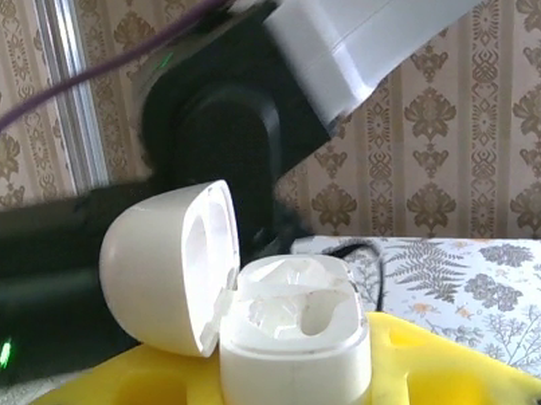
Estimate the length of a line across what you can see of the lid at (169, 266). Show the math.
Actual size: about 2.3 cm
Endpoints: (169, 192), (169, 350)
Size in the image = 350 - 192 = 158 px
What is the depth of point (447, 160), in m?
0.723
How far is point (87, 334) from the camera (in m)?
0.194
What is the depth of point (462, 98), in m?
0.695
